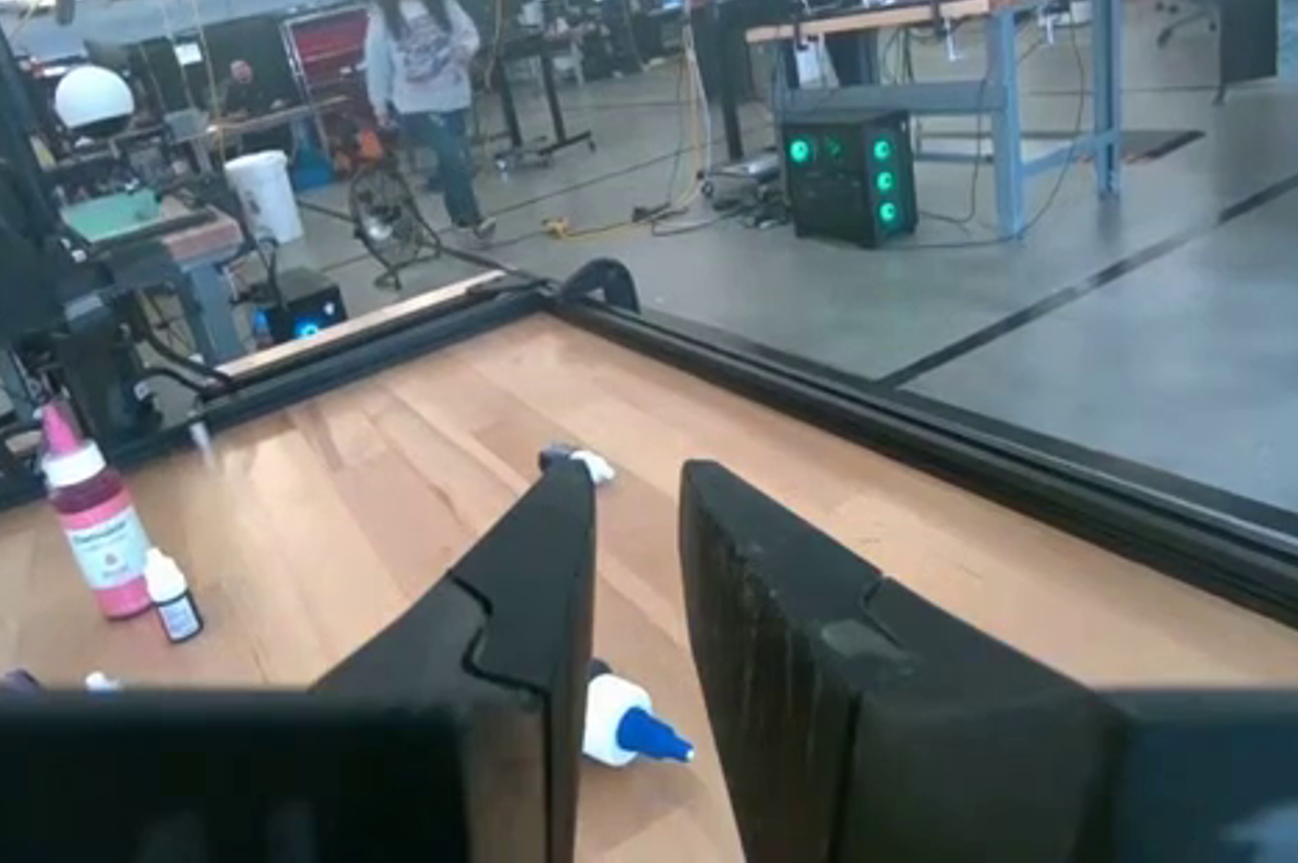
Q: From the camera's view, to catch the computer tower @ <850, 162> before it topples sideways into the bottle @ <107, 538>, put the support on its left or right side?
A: left
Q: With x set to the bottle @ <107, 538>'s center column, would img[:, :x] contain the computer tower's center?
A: no
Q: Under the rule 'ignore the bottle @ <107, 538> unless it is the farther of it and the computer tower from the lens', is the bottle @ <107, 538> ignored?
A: yes
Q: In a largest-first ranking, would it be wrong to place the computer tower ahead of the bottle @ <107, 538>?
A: no
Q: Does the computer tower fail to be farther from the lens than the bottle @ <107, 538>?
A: no
